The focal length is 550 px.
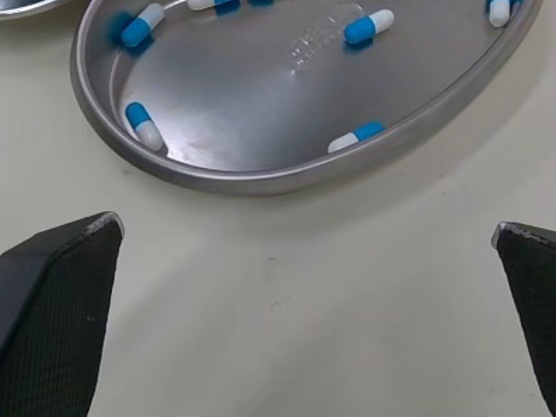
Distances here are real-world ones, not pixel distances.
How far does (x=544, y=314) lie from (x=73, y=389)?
0.240 ft

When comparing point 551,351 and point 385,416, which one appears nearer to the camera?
point 551,351

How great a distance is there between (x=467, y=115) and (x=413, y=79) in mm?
23

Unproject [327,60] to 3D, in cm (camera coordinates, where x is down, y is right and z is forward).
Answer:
(-5.6, 1.8, 20.5)

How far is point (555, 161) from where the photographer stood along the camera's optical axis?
0.18 metres

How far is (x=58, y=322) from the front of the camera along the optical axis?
0.07 m

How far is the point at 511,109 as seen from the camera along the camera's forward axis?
7.58 inches

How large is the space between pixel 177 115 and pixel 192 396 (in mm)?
97

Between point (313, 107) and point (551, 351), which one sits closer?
point (551, 351)

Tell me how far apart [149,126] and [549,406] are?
5.69 inches

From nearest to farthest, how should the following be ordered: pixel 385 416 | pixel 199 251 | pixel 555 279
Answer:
pixel 555 279 → pixel 385 416 → pixel 199 251

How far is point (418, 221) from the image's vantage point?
0.18m

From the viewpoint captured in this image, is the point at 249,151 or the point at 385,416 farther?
the point at 249,151

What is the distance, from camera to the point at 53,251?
7.4cm

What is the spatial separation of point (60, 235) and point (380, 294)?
0.11 meters

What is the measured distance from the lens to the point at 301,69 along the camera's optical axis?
0.20m

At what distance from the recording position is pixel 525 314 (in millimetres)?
95

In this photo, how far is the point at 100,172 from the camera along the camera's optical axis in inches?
7.58

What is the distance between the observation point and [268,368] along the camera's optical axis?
0.16 meters

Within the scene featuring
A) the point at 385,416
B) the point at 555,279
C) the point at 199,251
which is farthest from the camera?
the point at 199,251

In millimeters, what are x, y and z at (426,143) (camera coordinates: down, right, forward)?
(-22, 51, 187)

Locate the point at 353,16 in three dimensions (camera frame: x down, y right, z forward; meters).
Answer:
(-0.075, 0.029, 0.210)

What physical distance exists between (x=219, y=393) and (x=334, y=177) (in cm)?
7.3
